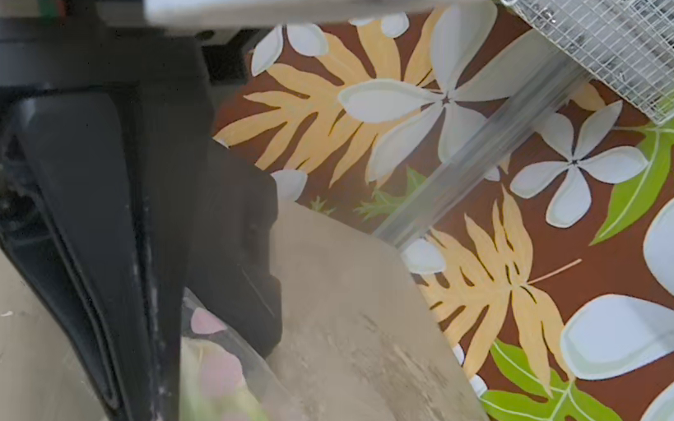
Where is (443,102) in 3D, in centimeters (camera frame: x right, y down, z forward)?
(12.6, -13.1, 80.5)

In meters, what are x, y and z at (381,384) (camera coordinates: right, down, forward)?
(0.039, 0.166, 0.601)

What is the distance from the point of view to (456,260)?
86.6 centimetres

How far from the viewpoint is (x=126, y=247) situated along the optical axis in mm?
111

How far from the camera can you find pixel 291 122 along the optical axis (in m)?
0.74

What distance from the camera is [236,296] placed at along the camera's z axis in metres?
0.42

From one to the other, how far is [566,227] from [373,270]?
0.733 ft

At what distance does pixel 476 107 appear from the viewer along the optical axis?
83.1 centimetres

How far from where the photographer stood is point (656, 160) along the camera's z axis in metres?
0.73

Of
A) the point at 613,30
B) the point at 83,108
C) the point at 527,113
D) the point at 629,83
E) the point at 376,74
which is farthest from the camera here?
the point at 527,113

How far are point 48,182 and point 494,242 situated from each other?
2.553ft

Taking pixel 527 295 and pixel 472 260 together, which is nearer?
pixel 527 295

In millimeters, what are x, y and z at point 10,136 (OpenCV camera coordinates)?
(-63, -14, 96)

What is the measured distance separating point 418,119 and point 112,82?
72.2 cm

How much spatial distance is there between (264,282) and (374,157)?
0.40 meters

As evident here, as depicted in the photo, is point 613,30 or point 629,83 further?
point 629,83

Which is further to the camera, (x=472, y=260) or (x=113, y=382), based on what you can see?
(x=472, y=260)

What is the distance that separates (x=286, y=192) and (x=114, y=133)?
2.332ft

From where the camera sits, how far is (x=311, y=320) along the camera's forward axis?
595mm

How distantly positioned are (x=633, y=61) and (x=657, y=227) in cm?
18.2

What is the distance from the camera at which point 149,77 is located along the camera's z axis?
0.12 m

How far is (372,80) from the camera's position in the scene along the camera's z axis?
0.74 metres

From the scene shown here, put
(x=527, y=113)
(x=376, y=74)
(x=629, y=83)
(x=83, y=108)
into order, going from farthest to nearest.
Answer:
(x=527, y=113)
(x=376, y=74)
(x=629, y=83)
(x=83, y=108)
